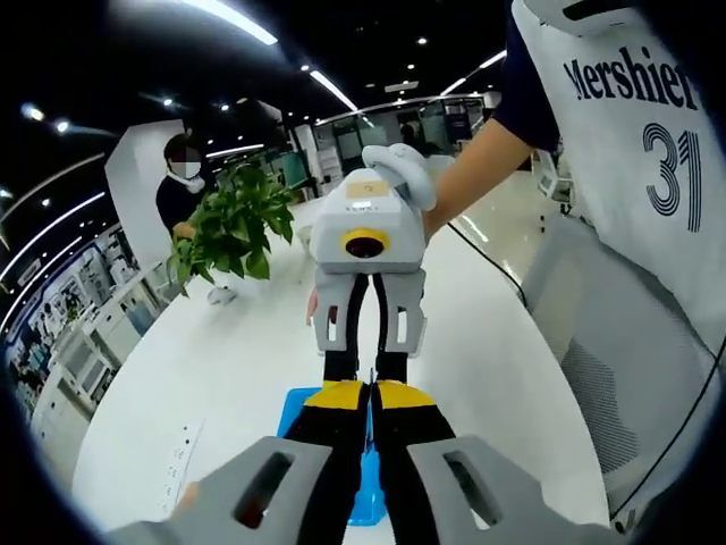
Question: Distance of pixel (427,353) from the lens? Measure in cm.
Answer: 33.8cm.

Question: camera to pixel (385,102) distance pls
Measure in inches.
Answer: 188.2in.

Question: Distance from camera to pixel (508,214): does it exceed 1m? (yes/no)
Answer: Yes.

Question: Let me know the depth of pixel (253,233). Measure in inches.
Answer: 20.1in.

